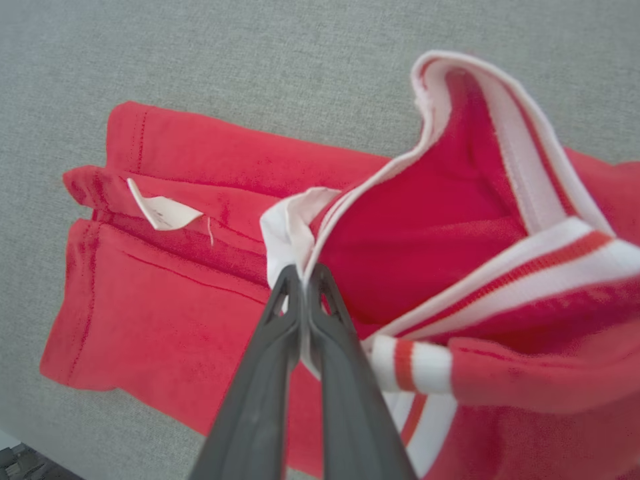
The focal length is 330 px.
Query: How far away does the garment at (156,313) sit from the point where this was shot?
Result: 7.0 inches
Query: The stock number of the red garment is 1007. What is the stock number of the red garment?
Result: 1007
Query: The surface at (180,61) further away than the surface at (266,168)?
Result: yes
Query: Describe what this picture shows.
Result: A gripper with two dark fingers is pinching the white edge of a crumpled red garment with red and white striped trim, which lies on a grey surface.
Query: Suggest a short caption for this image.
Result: Gripper holding a red garment with white trim
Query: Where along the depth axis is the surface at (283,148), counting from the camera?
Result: 7.3 inches
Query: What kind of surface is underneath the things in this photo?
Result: They are lying on a plain grey surface that looks like fabric.
